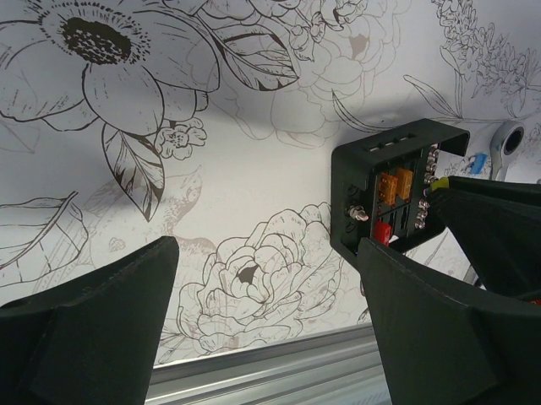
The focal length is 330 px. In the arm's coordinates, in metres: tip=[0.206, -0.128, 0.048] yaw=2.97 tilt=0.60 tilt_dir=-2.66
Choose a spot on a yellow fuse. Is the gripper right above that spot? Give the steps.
Yellow fuse: pixel (387, 185)
Going straight down, the gripper lands at: (220, 200)
Offset right in the image ≈ 0.096 m
Offset up in the image ≈ -0.001 m
Image right, in the arm's axes = (cos(yaw), sin(yaw)) = (cos(2.97), sin(2.97)) = (-0.985, 0.171)
Image up, in the arm's axes = (-sin(yaw), cos(yaw)) = (-0.171, -0.985)
Move = offset right × image right + offset up × image up = 0.096 × (-0.985, 0.171) + (-0.001) × (-0.171, -0.985) = (-0.094, 0.017) m
New position = tip + move = (0.206, -0.128) + (-0.094, 0.017) = (0.112, -0.111) m
Length of the move = √((-0.094)² + 0.017²) = 0.096 m
Lined up (within 0.02 m)? 0.096 ≥ 0.02, so no
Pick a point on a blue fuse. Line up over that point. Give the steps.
Blue fuse: pixel (476, 168)
Going straight down, the gripper lands at: (220, 200)
Offset right in the image ≈ 0.241 m
Offset up in the image ≈ -0.031 m (measured in the arm's xy plane; from this camera angle, the point appears above the landing spot)
Image right, in the arm's axes = (cos(yaw), sin(yaw)) = (cos(2.97), sin(2.97)) = (-0.985, 0.171)
Image up, in the arm's axes = (-sin(yaw), cos(yaw)) = (-0.171, -0.985)
Move = offset right × image right + offset up × image up = 0.241 × (-0.985, 0.171) + (-0.031) × (-0.171, -0.985) = (-0.232, 0.072) m
New position = tip + move = (0.206, -0.128) + (-0.232, 0.072) = (-0.026, -0.056) m
Length of the move = √((-0.232)² + 0.072²) = 0.243 m
Lined up before the move (within 0.02 m)? 0.243 ≥ 0.02, so no
